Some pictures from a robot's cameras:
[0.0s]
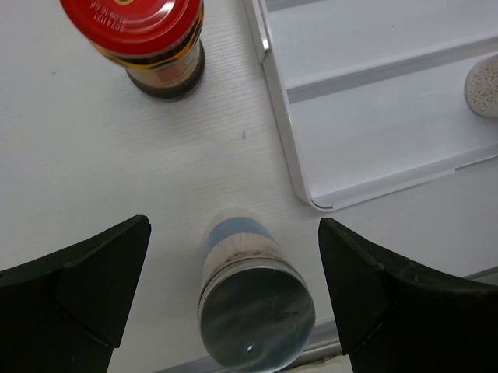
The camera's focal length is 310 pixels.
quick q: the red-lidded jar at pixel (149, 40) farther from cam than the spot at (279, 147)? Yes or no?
No
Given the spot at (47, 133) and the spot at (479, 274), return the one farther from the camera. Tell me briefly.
My answer is the spot at (479, 274).
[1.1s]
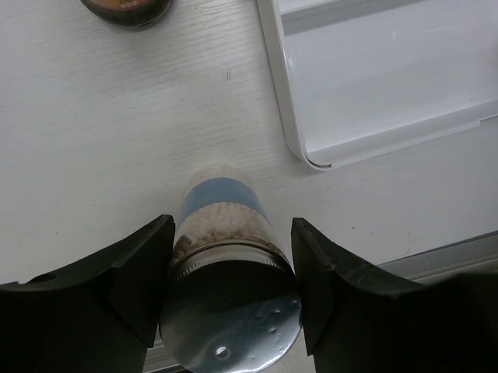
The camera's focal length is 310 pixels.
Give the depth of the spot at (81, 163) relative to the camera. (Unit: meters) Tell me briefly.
Depth: 0.237m.
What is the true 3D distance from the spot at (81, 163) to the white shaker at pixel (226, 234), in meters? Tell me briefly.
Just about 0.163m.
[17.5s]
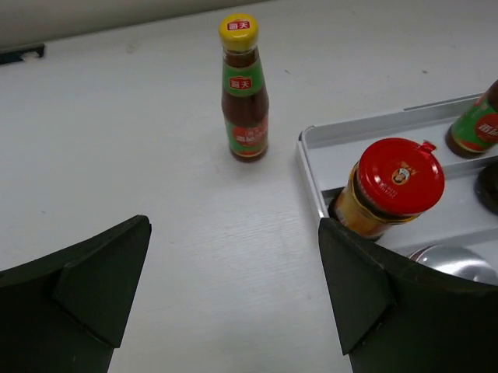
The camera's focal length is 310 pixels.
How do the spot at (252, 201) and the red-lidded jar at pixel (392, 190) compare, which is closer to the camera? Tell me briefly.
That's the red-lidded jar at pixel (392, 190).
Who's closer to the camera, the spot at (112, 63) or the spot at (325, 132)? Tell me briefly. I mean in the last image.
the spot at (325, 132)
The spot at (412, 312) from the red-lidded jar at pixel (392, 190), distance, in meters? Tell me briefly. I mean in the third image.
They're about 0.185m apart.
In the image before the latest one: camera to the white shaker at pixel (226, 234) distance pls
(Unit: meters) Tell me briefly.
0.133m from the camera.
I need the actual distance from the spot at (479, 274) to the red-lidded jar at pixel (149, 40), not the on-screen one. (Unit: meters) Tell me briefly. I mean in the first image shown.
Approximately 0.389m.
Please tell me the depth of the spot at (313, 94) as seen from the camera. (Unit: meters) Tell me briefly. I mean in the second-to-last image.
Maybe 0.238m.
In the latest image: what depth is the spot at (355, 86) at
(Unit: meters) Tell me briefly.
0.452m or so.
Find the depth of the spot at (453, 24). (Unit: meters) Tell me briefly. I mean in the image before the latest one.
Somewhere near 0.236m.
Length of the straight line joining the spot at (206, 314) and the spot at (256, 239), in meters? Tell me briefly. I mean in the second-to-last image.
I get 0.036m.
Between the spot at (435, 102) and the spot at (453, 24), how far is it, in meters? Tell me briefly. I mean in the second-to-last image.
Close to 0.059m.
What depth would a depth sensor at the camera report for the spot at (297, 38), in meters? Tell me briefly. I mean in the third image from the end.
0.272m or so.
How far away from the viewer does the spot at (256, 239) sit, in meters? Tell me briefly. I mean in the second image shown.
It's roughly 0.131m from the lens.
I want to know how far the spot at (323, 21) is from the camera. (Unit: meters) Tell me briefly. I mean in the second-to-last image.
Approximately 0.223m.
